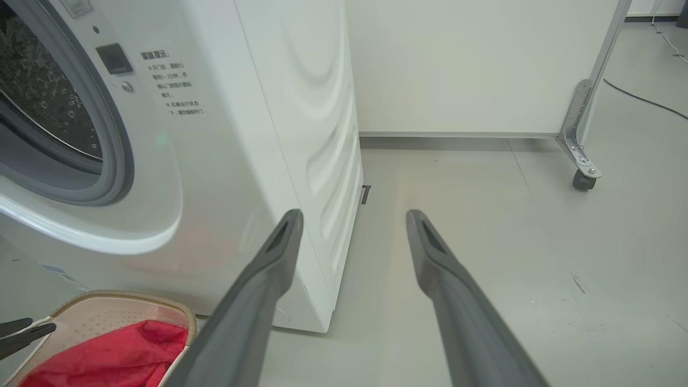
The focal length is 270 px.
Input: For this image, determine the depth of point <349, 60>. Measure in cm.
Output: 54.2 cm
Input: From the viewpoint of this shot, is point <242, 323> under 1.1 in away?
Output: No
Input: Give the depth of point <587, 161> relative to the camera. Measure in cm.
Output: 63.1 cm
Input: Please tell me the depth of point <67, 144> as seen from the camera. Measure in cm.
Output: 38.7 cm
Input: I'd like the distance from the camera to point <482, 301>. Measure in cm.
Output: 6.9 cm
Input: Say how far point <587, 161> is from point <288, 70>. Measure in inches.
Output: 30.1 in
